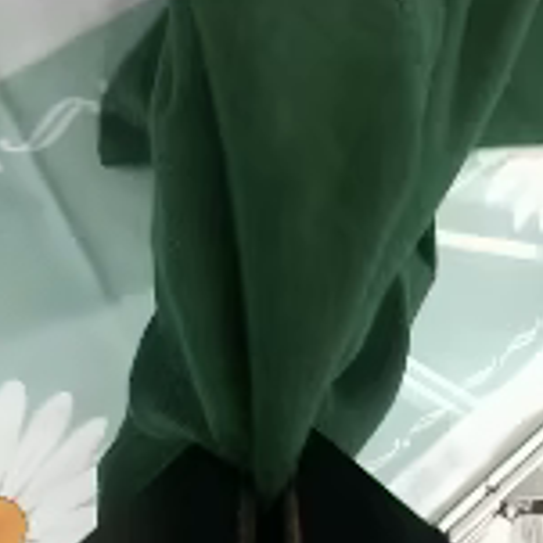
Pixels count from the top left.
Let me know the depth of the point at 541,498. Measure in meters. 0.483 m
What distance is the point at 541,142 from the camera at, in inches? 15.7 in
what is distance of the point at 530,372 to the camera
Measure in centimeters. 46.7 cm
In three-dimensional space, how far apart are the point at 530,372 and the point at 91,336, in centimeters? 27.0 cm
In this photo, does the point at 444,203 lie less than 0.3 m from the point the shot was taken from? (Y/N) N
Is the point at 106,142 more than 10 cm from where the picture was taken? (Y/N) Y
